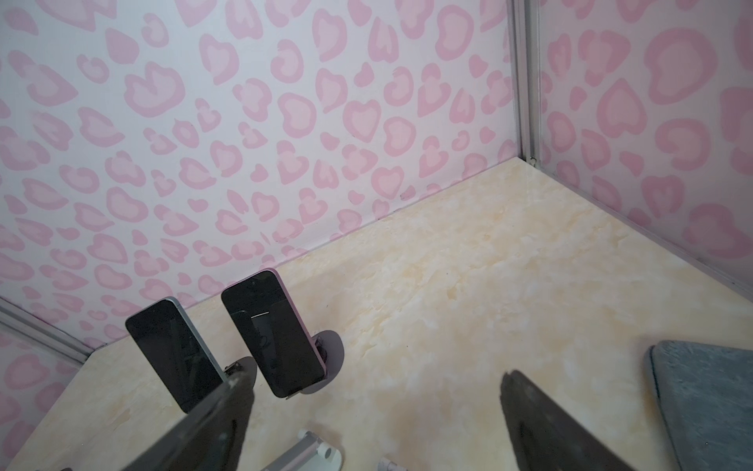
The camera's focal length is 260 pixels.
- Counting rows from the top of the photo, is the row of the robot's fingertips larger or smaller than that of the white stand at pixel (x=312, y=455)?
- Smaller
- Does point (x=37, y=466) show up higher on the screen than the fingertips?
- No
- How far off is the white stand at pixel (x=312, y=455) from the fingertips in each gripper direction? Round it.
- 6 cm to the left, 22 cm down, 9 cm forward
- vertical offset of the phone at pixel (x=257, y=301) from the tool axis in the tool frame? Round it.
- 11 cm down
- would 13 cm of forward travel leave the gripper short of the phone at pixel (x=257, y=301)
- Yes
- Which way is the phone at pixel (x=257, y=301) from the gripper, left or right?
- Left
